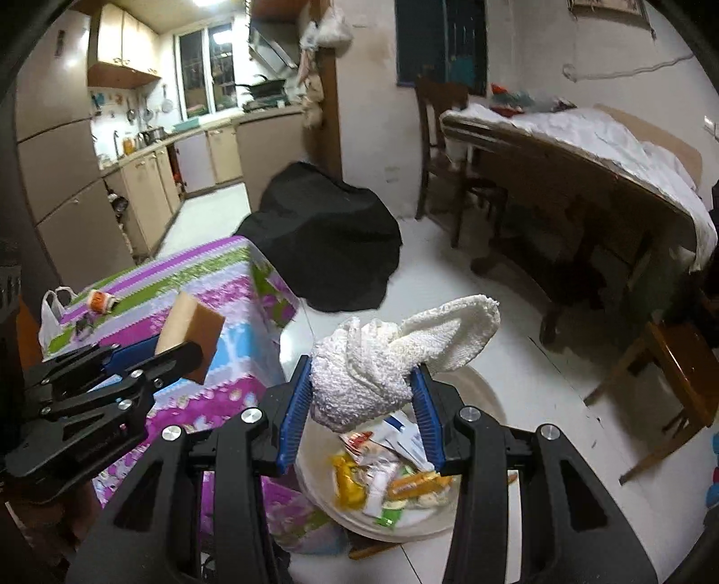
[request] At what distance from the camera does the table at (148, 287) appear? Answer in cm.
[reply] 44.5
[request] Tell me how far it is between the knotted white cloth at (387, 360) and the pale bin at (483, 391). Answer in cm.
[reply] 26.9
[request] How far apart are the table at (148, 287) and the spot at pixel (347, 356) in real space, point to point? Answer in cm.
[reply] 55.3
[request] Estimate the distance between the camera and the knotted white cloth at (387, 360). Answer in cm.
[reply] 10.1
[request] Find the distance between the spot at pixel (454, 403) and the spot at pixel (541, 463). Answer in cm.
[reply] 3.7
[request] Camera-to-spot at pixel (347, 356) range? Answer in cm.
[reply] 10.5
